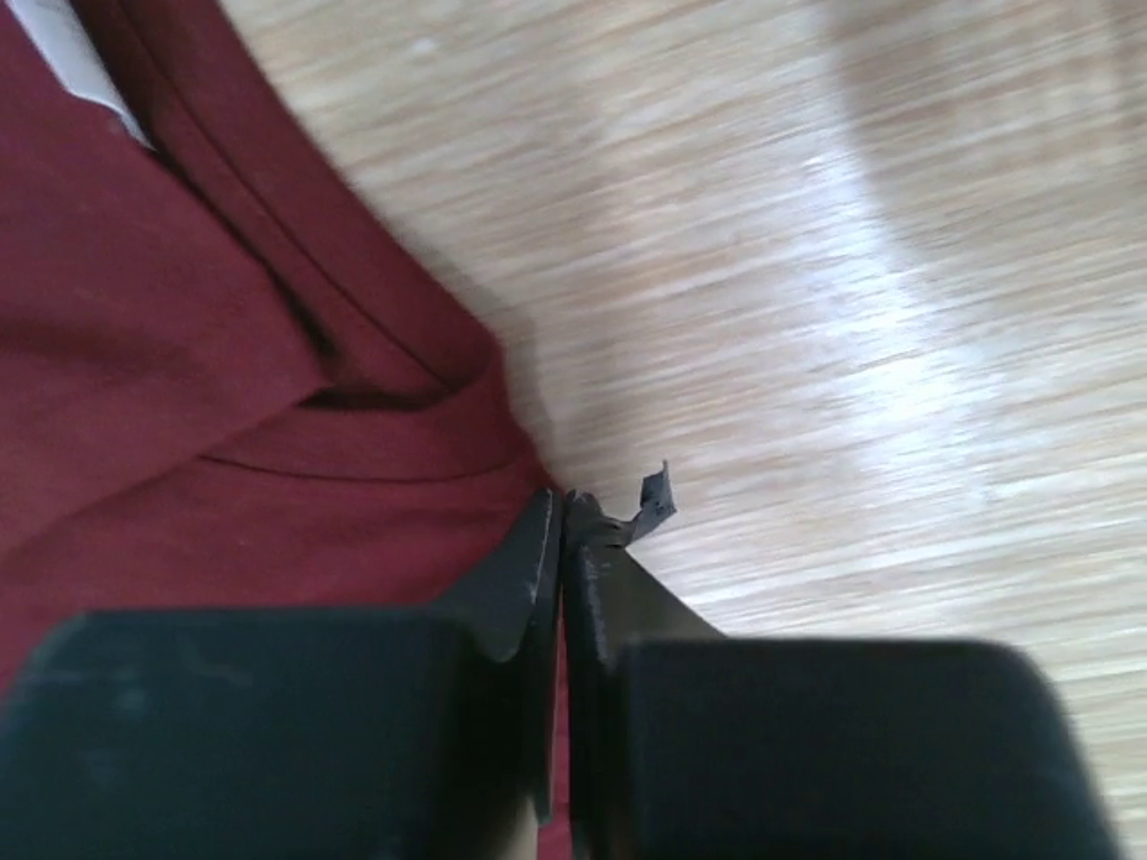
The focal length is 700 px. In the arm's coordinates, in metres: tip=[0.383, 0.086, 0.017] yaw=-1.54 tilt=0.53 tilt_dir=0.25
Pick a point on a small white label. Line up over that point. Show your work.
Small white label: pixel (54, 27)
Spot straight below the gripper: (565, 507)
Gap right in the image ≈ -0.081 m
Gap up in the image ≈ 0.090 m
Image right, in the arm's axes = (cos(yaw), sin(yaw)) = (cos(-1.54), sin(-1.54)) = (0.031, -1.000)
Image up, in the arm's axes = (-sin(yaw), cos(yaw)) = (1.000, 0.031)
Move = gap right * image right + gap up * image up = -0.081 * (0.031, -1.000) + 0.090 * (1.000, 0.031) = (0.087, 0.084) m
New position = tip + move = (0.383, 0.086) + (0.087, 0.084) = (0.470, 0.170) m
Length of the move = sqrt(0.087^2 + 0.084^2) = 0.121 m
Lined up before moving (within 0.02 m)? 0.121 >= 0.02, so no
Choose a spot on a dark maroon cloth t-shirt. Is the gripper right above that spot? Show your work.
Dark maroon cloth t-shirt: pixel (257, 412)
Spot straight below the gripper: (565, 507)
Gap right in the image ≈ -0.063 m
Gap up in the image ≈ 0.021 m
Image right, in the arm's axes = (cos(yaw), sin(yaw)) = (cos(-1.54), sin(-1.54)) = (0.031, -1.000)
Image up, in the arm's axes = (-sin(yaw), cos(yaw)) = (1.000, 0.031)
Move = gap right * image right + gap up * image up = -0.063 * (0.031, -1.000) + 0.021 * (1.000, 0.031) = (0.019, 0.064) m
New position = tip + move = (0.383, 0.086) + (0.019, 0.064) = (0.402, 0.150) m
Length of the move = sqrt(0.019^2 + 0.064^2) = 0.067 m
Lined up (within 0.02 m)? 0.067 >= 0.02, so no
